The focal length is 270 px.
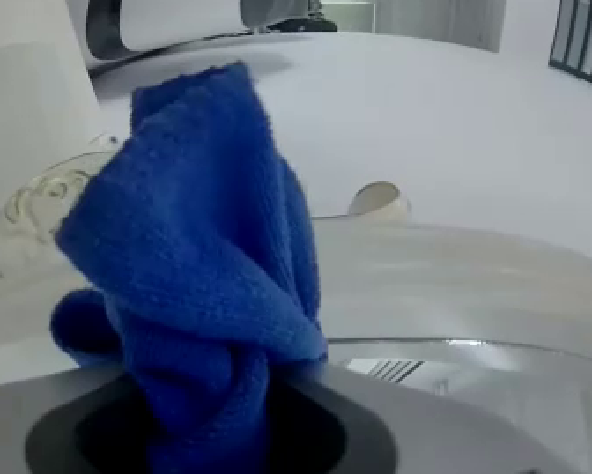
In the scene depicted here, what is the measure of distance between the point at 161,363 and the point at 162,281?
2.3 centimetres

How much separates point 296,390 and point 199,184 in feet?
0.209

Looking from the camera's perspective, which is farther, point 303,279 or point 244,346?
point 303,279

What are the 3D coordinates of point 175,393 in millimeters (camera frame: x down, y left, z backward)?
(45, 31, -63)

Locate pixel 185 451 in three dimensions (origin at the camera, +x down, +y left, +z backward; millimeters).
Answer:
(64, 27, -62)

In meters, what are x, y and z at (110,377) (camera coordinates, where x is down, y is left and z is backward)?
(0.042, 0.050, -0.059)

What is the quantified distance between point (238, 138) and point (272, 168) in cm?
1.3

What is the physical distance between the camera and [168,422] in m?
0.063

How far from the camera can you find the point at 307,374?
80 mm

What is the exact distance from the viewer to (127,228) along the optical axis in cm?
5.4

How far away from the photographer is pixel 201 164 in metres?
0.067

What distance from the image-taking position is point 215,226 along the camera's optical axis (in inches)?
2.85

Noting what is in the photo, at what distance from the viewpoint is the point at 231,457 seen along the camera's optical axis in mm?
67

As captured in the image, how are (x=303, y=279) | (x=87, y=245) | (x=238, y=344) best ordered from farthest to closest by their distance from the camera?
1. (x=303, y=279)
2. (x=238, y=344)
3. (x=87, y=245)

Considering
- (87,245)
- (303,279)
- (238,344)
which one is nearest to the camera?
(87,245)

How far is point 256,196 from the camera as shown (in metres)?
0.076

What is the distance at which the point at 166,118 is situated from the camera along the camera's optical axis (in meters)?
0.061

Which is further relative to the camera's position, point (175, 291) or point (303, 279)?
point (303, 279)

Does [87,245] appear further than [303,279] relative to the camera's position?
No

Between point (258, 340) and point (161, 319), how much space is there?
2.9cm

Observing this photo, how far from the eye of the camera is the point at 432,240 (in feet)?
0.440

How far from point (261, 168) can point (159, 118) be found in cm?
3.2
